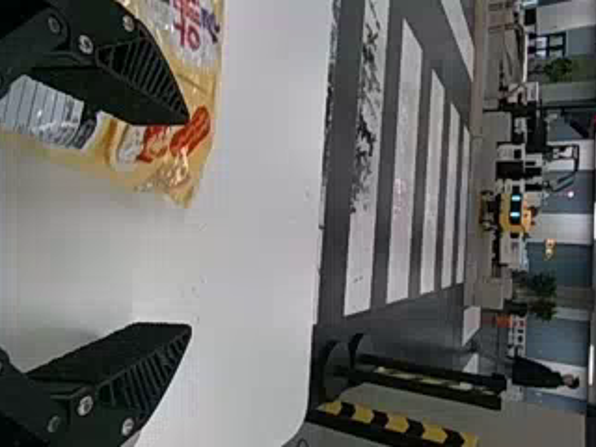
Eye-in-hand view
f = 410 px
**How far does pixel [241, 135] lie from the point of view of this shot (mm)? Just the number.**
427

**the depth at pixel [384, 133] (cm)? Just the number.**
285.1

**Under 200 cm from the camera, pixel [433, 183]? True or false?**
false

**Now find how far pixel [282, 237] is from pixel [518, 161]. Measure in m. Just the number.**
8.873

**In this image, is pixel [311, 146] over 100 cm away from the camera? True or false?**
false

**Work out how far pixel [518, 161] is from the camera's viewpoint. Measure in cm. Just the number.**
797.9

